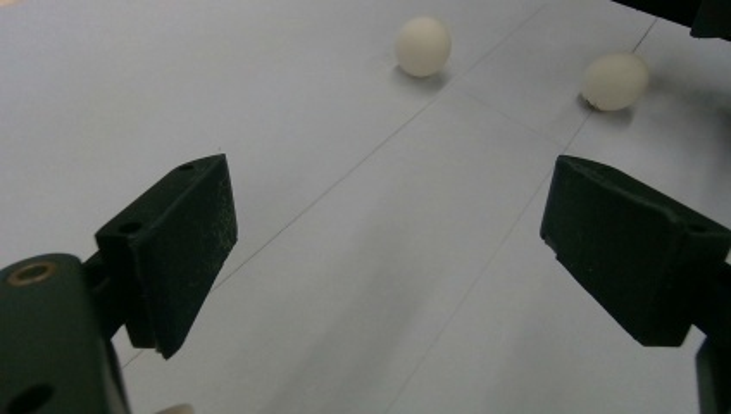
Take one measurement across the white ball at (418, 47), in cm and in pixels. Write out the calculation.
Physical size ≈ 3.8 cm
Endpoints: (395, 47), (450, 47)
Size in the image = 450 - 395 = 55 px
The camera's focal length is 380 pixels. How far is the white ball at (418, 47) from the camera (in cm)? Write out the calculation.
Depth = focal length · physical size / size in the image = 380 · 3.8 / 55 = 26.3 cm
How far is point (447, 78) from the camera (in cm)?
28.3
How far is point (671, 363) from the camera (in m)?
0.168
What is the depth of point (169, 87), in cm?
24.5
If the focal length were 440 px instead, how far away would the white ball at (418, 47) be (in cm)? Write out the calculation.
Depth = focal length · physical size / size in the image = 440 · 3.8 / 55 = 30.4 cm
